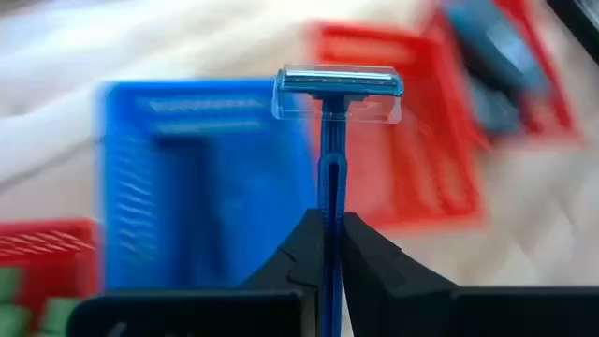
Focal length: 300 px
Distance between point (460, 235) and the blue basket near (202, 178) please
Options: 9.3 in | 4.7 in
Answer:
9.3 in
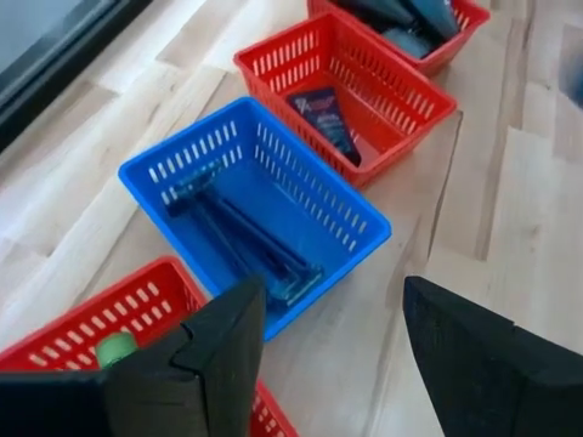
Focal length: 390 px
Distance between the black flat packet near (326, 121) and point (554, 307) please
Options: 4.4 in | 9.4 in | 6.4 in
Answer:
9.4 in
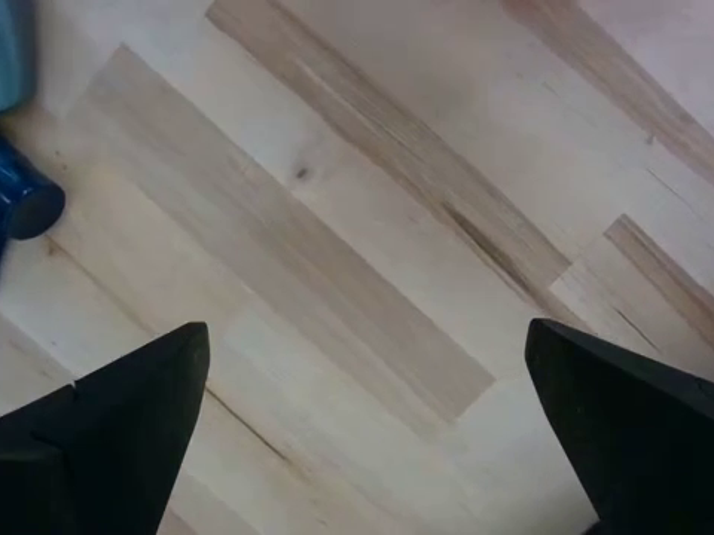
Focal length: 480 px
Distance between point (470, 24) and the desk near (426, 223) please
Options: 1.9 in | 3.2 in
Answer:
3.2 in
